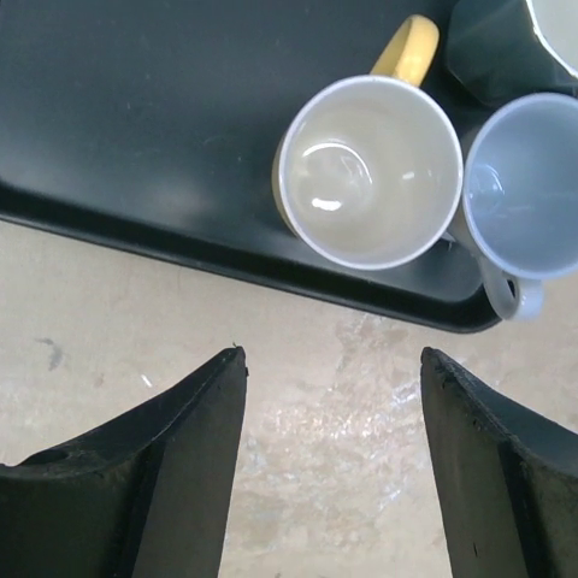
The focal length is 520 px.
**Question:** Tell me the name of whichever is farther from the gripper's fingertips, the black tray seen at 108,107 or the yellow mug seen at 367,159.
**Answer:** black tray

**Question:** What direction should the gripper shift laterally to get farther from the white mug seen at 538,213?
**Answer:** left

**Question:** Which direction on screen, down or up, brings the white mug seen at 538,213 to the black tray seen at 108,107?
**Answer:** up

